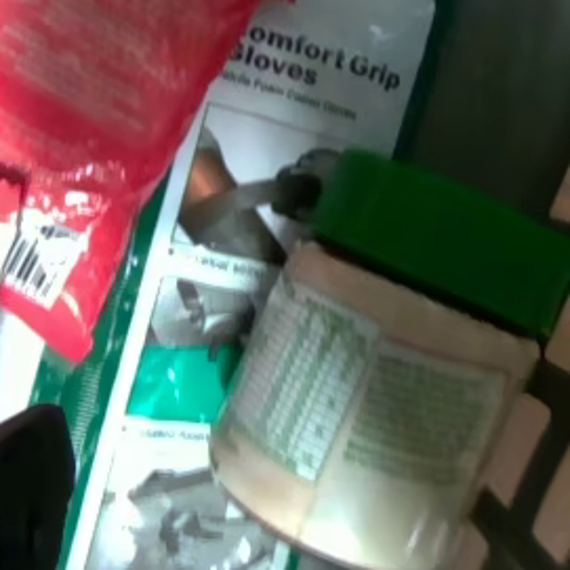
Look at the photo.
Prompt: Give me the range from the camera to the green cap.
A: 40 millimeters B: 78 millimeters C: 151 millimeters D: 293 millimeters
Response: C: 151 millimeters

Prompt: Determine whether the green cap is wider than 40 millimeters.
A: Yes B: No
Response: B: No

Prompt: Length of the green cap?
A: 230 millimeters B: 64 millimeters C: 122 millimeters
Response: B: 64 millimeters

